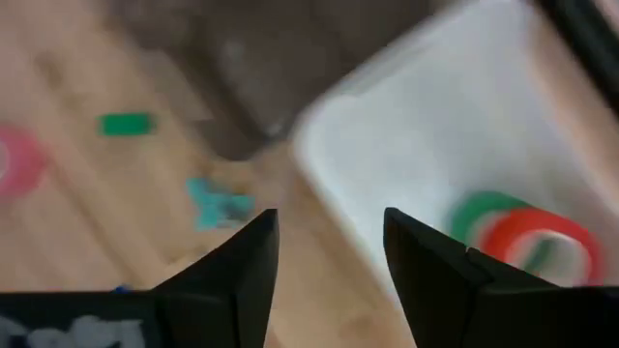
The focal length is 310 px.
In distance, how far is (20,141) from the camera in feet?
0.929

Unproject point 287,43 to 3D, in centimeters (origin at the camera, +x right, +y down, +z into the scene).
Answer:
(-1.6, -10.4, 24.9)

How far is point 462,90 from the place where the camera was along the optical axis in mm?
236

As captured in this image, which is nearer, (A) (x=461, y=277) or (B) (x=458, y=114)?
(A) (x=461, y=277)

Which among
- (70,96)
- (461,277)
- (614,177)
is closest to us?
(461,277)

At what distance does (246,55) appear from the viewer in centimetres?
25.3

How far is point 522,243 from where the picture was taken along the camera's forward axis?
0.239 metres

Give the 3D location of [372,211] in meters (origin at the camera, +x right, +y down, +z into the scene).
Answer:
(0.053, 0.030, 0.255)

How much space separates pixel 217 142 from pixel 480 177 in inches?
8.39

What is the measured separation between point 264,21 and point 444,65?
0.143 metres

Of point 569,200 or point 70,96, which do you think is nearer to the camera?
point 569,200

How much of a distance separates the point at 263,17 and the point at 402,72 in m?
0.118

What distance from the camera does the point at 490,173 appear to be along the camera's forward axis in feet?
0.792

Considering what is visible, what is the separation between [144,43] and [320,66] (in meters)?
0.150

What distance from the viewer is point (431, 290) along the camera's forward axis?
80 mm

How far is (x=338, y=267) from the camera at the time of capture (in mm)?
263

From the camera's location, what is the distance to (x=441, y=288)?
7.6 centimetres
